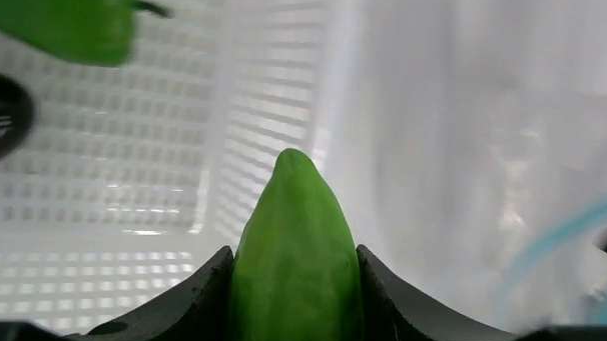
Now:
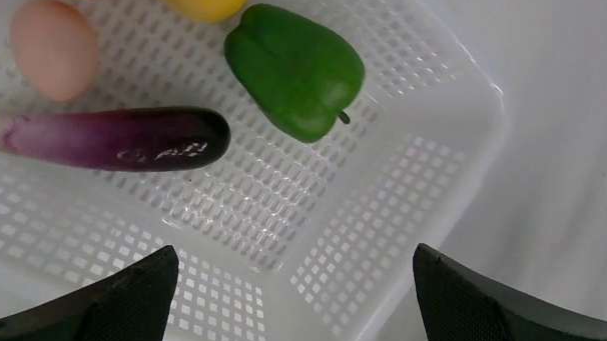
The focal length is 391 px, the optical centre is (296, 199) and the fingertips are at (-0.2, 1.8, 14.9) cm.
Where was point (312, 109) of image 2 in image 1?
[92, 17]
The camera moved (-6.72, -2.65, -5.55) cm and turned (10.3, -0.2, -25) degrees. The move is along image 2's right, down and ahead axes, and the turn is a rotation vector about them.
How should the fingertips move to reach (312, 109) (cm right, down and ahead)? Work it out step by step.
Same point in image 1: (92, 17)
Lens distortion: small
Without the rotation = (92, 17) rotated by (-10.3, 0.2, 25) degrees = (184, 33)
Shift in x = 184 - 312 = -128 px
Pixels from centre = 184 - 296 = -112 px
Depth = (focal length * move right - pixels from centre * move ahead) / shift = (391 * (-6.72) - (-112) * (-5.55)) / (-128) = (-2627.52 - 621.6) / (-128) = -3249.12 / (-128) = 25.4 cm
Right of the camera = (x - centre x) * depth / focal length = (312 - 296) * 25.4 / 391 = 1.0 cm
Down from the camera = (y - centre y) * depth / focal length = (109 - 199) * 25.4 / 391 = -5.8 cm
From the fingertips = (right, down, depth) - fingertips = (1.0, -5.8, 25.4) - (-0.2, 1.8, 14.9) = (1.2, -7.6, 10.5) cm
Is that point where the fingertips would close? no
